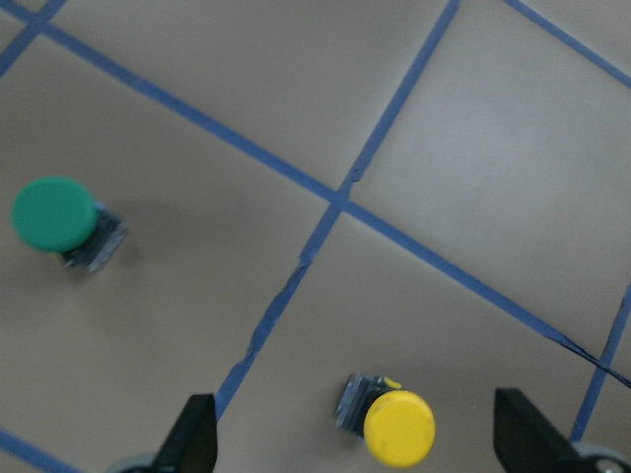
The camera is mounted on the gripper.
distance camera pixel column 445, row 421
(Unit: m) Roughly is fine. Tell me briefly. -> 0.32 m, roughly.
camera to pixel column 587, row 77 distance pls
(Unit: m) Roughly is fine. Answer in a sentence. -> It's about 0.39 m away.
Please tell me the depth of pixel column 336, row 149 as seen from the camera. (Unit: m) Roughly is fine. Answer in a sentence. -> The depth is 0.33 m.
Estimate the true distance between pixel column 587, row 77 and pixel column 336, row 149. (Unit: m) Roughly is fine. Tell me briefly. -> Straight line: 0.23 m.
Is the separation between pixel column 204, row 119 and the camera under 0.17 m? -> No.
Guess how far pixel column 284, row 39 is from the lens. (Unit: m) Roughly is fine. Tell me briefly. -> Looks like 0.34 m.
